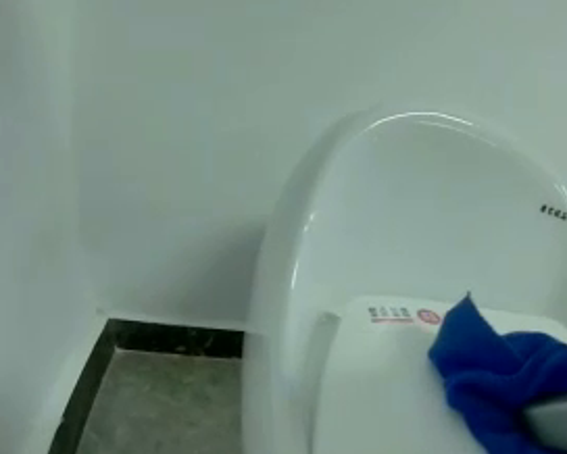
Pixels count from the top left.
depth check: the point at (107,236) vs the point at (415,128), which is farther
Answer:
The point at (107,236).
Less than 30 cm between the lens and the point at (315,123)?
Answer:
No.
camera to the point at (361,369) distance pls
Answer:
19.2 cm.
